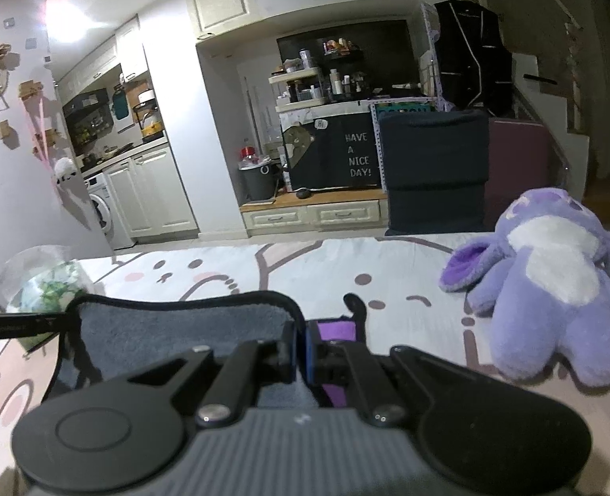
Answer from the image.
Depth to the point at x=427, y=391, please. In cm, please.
6.0 cm

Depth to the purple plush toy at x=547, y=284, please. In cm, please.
17.0 cm

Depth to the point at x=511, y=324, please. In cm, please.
17.2 cm

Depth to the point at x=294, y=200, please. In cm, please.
204.1 cm

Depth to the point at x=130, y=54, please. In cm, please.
160.3 cm

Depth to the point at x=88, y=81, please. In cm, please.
180.9 cm

